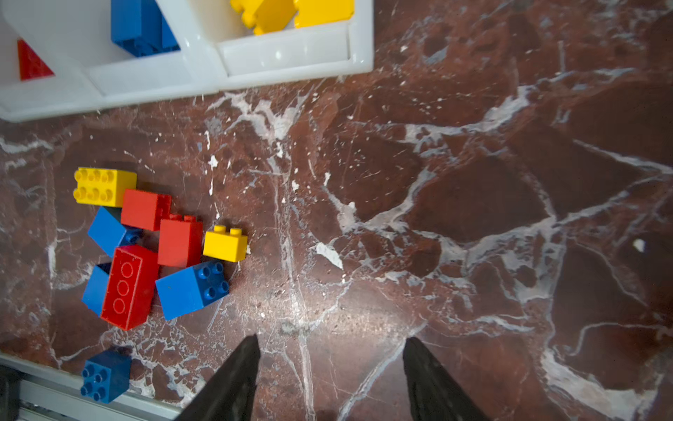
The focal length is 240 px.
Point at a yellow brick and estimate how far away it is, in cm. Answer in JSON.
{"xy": [267, 15], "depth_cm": 18.2}
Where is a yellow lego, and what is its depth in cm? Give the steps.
Pixel: (101, 185)
Endpoints: (103, 205), (106, 169)
Apparent span = √((106 − 103)² + (205 − 169)²) = 36 px
True span ≈ 3.1 cm
Distance = focal length × true span / apparent span = 240 × 3.1 / 36 = 20.7 cm
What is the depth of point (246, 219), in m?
0.211
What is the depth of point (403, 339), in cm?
18.2
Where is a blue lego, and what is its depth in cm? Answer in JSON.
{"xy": [195, 287], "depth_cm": 18.6}
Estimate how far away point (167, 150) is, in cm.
23.0
